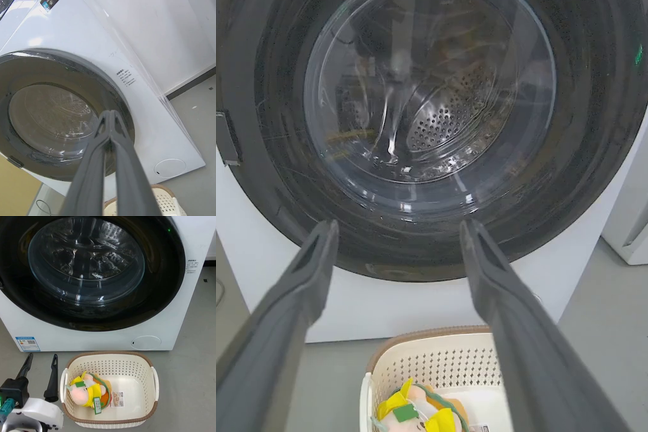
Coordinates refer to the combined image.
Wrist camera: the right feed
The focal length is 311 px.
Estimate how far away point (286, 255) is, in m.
0.485
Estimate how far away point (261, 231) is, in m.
0.456
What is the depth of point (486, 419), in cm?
51.5
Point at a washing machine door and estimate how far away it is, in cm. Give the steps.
Location: (593, 117)
Edges: (230, 136), (635, 136)
Apparent span = 635 - 230 = 405 px
Real span ≈ 46.9 cm
Depth = focal length · real span / apparent span = 311 · 46.9 / 405 = 36.0 cm
